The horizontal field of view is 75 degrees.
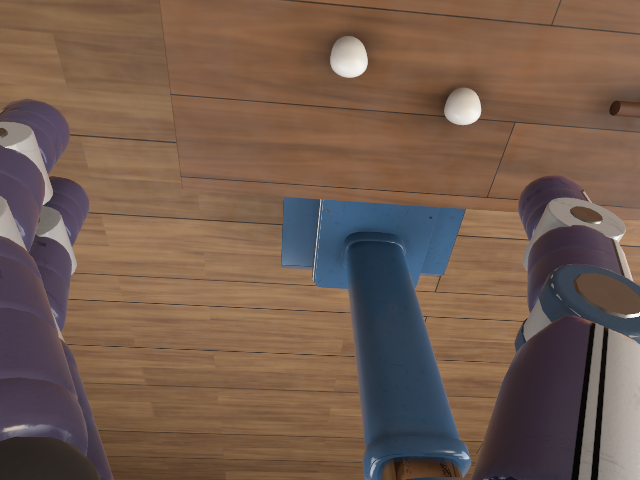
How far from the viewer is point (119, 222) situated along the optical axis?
1.45 metres

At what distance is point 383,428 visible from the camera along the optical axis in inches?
27.60

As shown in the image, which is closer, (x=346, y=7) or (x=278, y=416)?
(x=346, y=7)

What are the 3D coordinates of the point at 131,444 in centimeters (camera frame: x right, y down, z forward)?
(-104.5, 113.4, 232.6)

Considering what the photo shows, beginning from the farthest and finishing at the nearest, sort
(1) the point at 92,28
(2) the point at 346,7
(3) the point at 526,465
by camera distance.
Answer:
(1) the point at 92,28 → (2) the point at 346,7 → (3) the point at 526,465

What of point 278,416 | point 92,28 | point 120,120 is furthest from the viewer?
point 278,416

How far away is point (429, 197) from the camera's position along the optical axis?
53.7cm

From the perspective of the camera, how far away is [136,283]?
63.68 inches

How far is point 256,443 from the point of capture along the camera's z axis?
2.34m

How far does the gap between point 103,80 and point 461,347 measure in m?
1.70

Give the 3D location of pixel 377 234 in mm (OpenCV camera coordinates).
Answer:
(157, -15, 1149)

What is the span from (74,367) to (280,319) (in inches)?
67.04

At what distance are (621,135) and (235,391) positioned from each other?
1936mm

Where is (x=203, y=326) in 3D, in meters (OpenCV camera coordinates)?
(-0.491, 0.364, 1.768)

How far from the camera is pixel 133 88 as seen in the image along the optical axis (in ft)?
3.88

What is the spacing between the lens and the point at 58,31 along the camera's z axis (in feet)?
3.58

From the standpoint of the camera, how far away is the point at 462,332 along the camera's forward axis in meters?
1.82

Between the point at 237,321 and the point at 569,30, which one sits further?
the point at 237,321

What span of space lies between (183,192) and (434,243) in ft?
2.69

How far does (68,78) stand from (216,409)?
164.2 cm

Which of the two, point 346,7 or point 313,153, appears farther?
point 313,153

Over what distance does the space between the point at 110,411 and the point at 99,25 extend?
72.29 inches

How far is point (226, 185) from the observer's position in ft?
1.71
